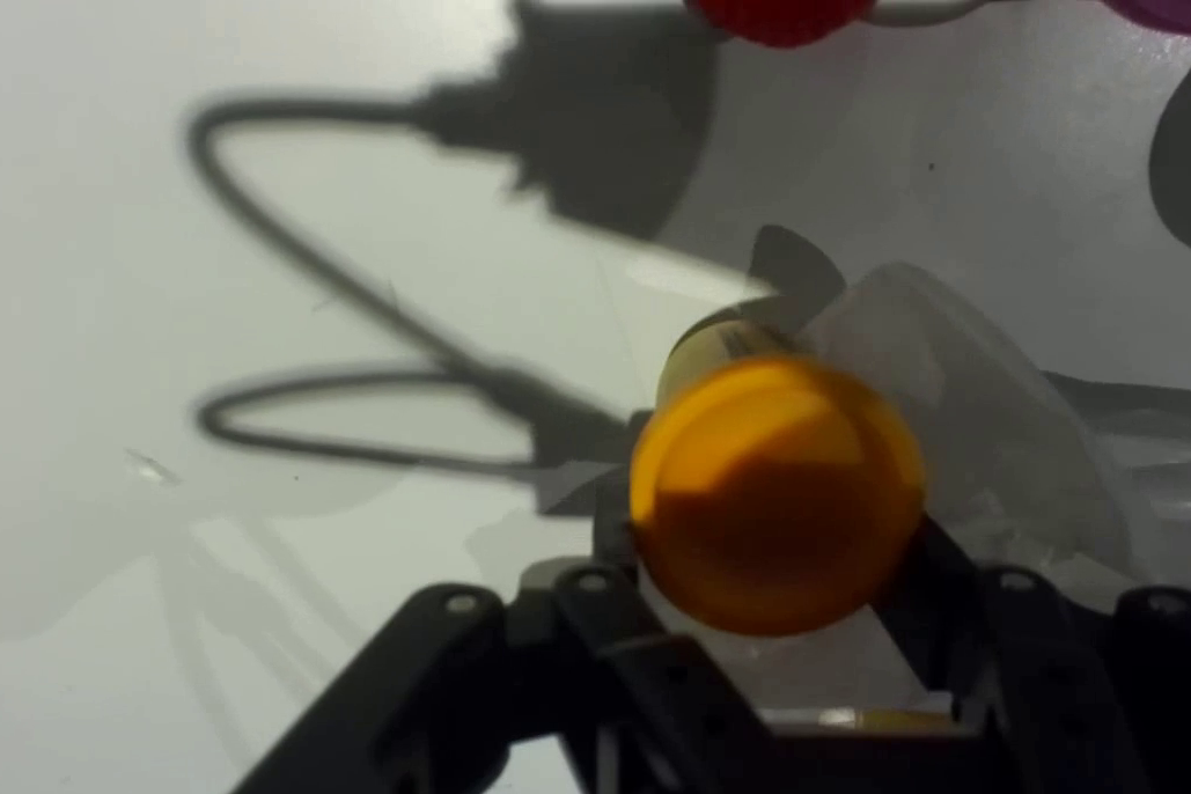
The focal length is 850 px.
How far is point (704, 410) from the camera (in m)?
0.14
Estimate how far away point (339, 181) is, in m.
0.20
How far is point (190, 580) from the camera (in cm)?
24.5
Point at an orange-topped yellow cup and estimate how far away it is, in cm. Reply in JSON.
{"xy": [777, 464], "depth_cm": 14.6}
